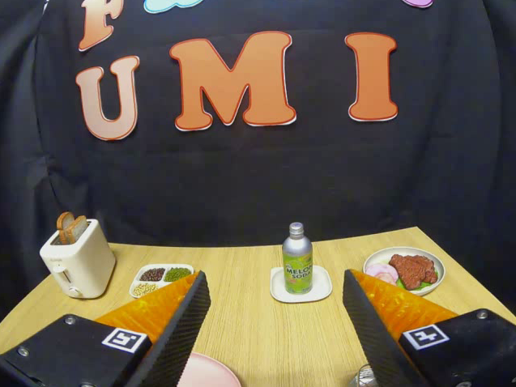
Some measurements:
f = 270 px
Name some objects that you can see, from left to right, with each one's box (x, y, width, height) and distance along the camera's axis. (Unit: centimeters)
1. white toaster: [40, 219, 77, 80]; 44.4 cm
2. orange letter: [75, 56, 64, 85]; 74.1 cm
3. orange letter: [169, 32, 127, 99]; 72.8 cm
4. white divided dish: [270, 265, 63, 38]; 54.5 cm
5. green bottle: [282, 223, 31, 72]; 47.9 cm
6. orange letter: [345, 32, 53, 89]; 74.8 cm
7. brown meat: [389, 254, 48, 36]; 50.4 cm

